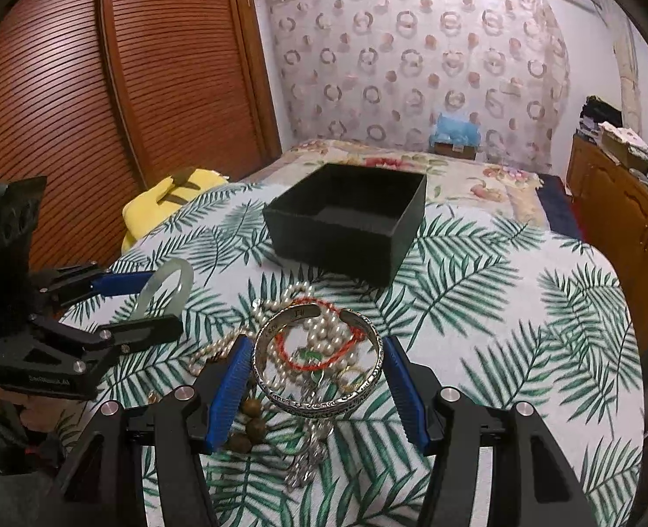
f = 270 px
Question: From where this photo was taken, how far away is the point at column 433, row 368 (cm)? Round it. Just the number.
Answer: 17

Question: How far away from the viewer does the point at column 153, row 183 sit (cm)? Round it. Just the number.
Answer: 83

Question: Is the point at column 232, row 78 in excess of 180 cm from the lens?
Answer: no

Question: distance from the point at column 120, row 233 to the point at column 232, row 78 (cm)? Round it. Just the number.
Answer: 88

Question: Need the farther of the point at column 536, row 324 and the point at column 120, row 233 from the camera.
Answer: point at column 120, row 233

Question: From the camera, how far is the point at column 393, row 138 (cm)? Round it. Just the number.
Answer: 195

